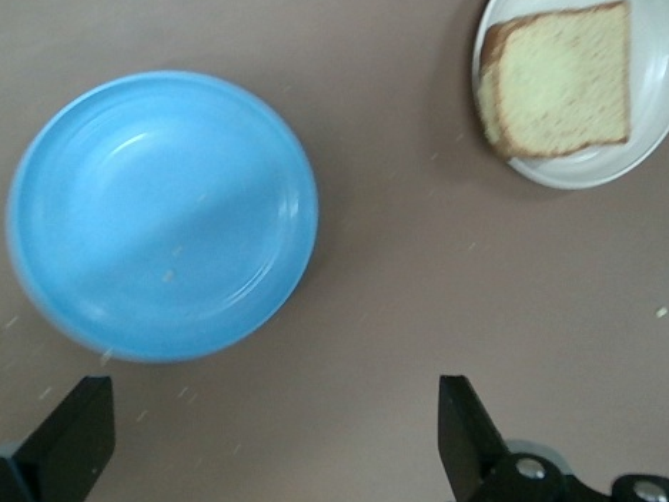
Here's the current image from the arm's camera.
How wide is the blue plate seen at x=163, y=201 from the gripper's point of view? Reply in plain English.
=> It's about 20 cm across.
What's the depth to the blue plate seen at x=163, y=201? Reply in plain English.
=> Close to 38 cm.
